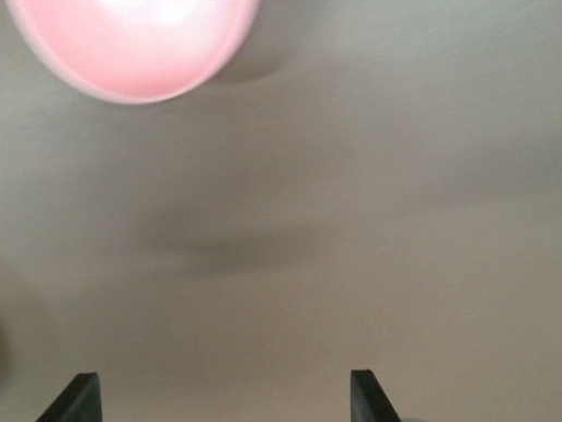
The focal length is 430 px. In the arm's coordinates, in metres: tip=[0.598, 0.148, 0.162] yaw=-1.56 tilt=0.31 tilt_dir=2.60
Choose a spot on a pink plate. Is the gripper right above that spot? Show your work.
Pink plate: at (133, 29)
Spot straight below the gripper: (275, 221)
Gap right in the picture ≈ -0.092 m
Gap up in the picture ≈ 0.131 m
Picture right, in the arm's axes = (cos(yaw), sin(yaw)) = (cos(-1.56), sin(-1.56)) = (0.011, -1.000)
Picture up, in the arm's axes = (-sin(yaw), cos(yaw)) = (1.000, 0.011)
Move = gap right × picture right + gap up × picture up = -0.092 × (0.011, -1.000) + 0.131 × (1.000, 0.011) = (0.130, 0.093) m
New position = tip + move = (0.598, 0.148) + (0.130, 0.093) = (0.728, 0.241) m
Distance to move = √(0.130² + 0.093²) = 0.160 m
Lined up (within 0.02 m)? 0.160 ≥ 0.02, so no
